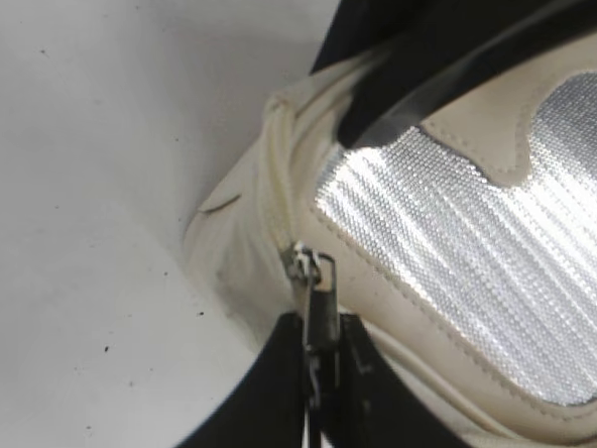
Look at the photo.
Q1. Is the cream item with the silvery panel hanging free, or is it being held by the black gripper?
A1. It is being held by the black gripper.

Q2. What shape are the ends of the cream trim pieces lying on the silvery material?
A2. Rounded.

Q3. Can you estimate how far the surface at (x=91, y=282) is from the spot at pixel (x=280, y=207) (inches)?
A3. 6.1

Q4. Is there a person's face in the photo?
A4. No, there isn't.

Q5. Which is the more faraway one, the surface at (x=91, y=282) or the spot at pixel (x=280, y=207)?
A5. surface at (x=91, y=282)

Q6. the surface at (x=474, y=325) vs the surface at (x=204, y=111), which is further away
A6. surface at (x=204, y=111)

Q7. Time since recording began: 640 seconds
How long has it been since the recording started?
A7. It has been 640 seconds since the recording began.

